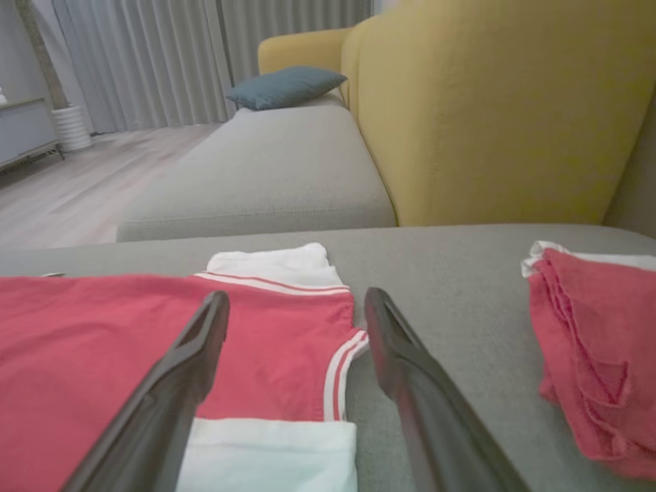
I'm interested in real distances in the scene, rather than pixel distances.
How much is the distance from the spot at <142, 26> to the spot at <8, 151>?
It's about 1.86 m.
distance the spot at <160, 153> and the spot at <516, 99>
Roughly 2.70 m.
Check which of the spot at <148, 149> and the spot at <516, 99> is farther from the camera.
The spot at <148, 149> is the farther one.
Can you tell me whether the spot at <275, 391> or the spot at <160, 153> is closer to the camera?
The spot at <275, 391>, I think.
i need the depth for the spot at <8, 151>
Looks like 2.13 m.
How far is the spot at <376, 113> from where the picture was taken?
0.94 m from the camera.
At what distance from the camera does the spot at <142, 26> appear?
Close to 3.20 m.
